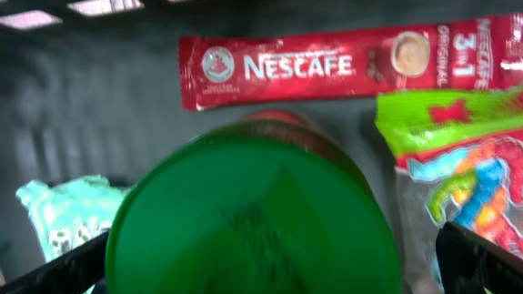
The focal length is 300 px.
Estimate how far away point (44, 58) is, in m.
0.141
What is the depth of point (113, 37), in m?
0.137
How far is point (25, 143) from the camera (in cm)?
15.0
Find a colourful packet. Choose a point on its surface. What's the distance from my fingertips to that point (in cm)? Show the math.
Where the fingertips would meet: pixel (289, 238), depth ≈ 9.5 cm
Colourful packet: pixel (467, 55), depth ≈ 12.6 cm
Forward = object depth − fingertip depth = 12.6 − 9.5 = 3.1 cm
Right of the fingertips ≈ 7.7 cm
Down from the fingertips ≈ -6.8 cm
Distance = √(forward² + right² + down²) = √(3.1² + 7.7² + (-6.8)²) = 10.7 cm
